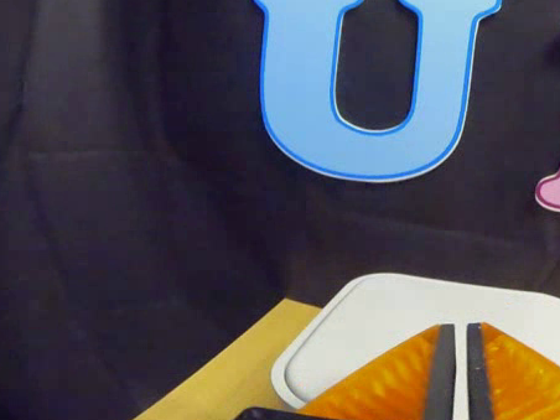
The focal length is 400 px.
### Tell which is farther away: the spot at (149, 279) or the spot at (205, 40).
the spot at (149, 279)

### how far is the spot at (332, 395) from the spot at (205, 299) in real life
~0.776 m

### between the spot at (545, 248) and the spot at (525, 377) which is further from camera
the spot at (545, 248)

### How far is the spot at (205, 299) from me, looking through this camera?
~0.847 m

### Is the spot at (332, 395) out past 0.2 m from the camera?
no

### Could you tell me how far apart the spot at (149, 279) and the spot at (164, 20) really are?
~0.577 m

